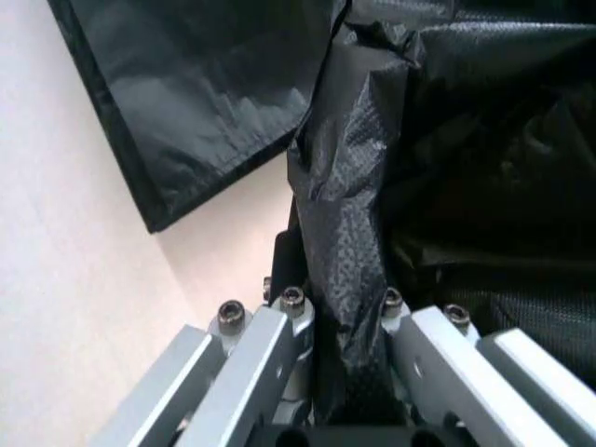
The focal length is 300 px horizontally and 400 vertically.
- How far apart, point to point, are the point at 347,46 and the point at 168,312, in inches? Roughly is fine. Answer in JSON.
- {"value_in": 11}
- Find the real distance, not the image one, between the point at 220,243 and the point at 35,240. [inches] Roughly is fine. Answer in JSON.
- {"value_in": 6}
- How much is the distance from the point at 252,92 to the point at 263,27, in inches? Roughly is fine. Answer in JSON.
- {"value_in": 2}
